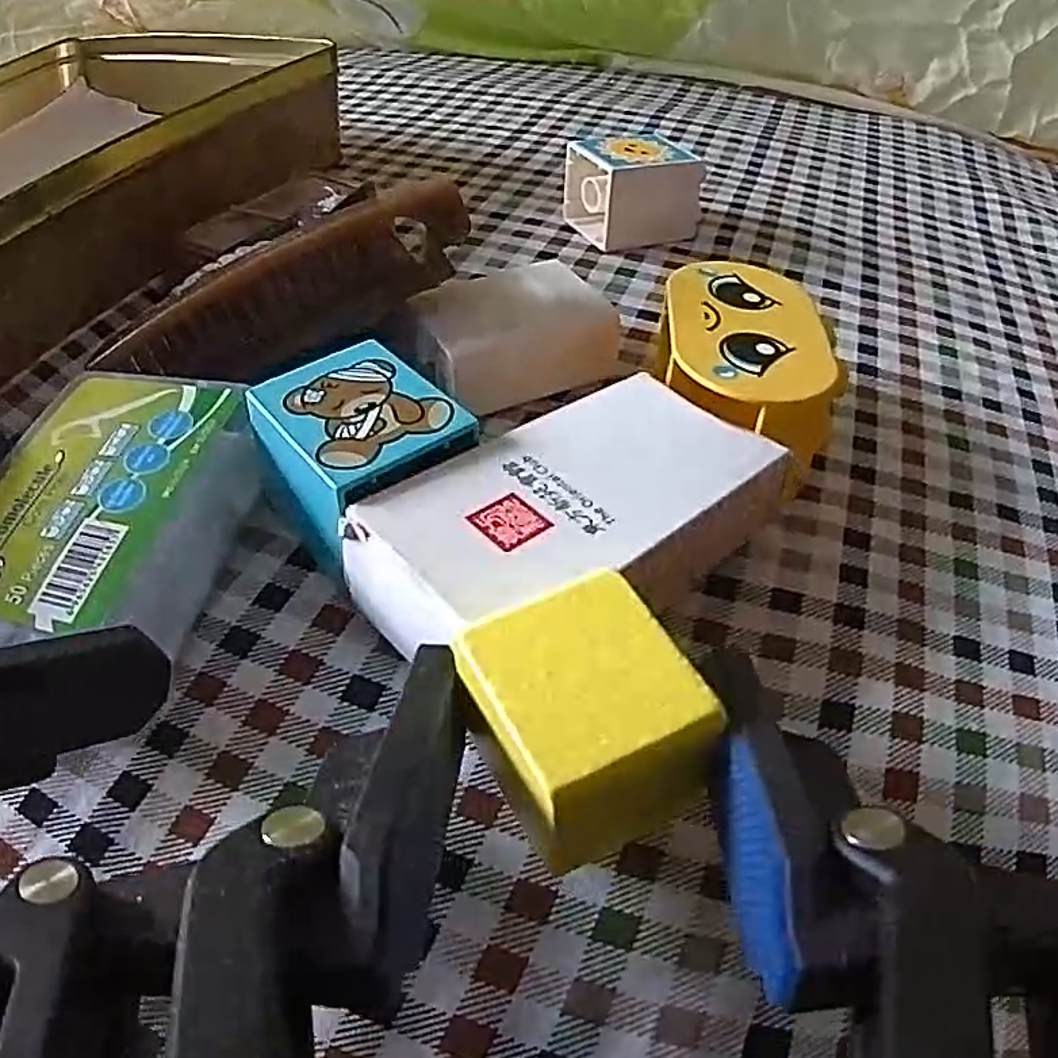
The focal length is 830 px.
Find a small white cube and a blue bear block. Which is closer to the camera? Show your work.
Small white cube: at (635, 187), depth: about 26.9 cm
Blue bear block: at (364, 424), depth: about 15.1 cm
Comparison: 15.1 < 26.9
Closer: blue bear block
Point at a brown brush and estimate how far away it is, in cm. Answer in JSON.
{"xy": [296, 282], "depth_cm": 18.3}
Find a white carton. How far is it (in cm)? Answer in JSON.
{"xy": [567, 518], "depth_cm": 14.2}
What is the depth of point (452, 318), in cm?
19.9
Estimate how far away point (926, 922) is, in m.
0.062
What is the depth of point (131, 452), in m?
0.147
